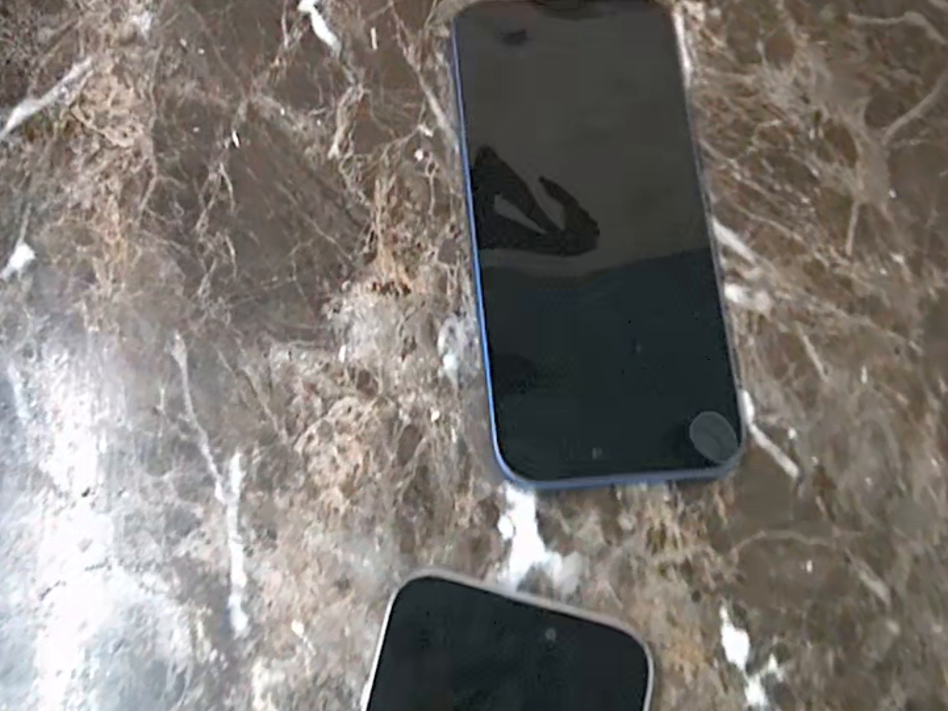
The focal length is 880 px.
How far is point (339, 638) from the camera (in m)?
0.238
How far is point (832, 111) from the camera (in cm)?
28.0
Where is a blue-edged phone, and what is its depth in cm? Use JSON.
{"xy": [608, 358], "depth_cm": 25.5}
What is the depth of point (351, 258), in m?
0.264
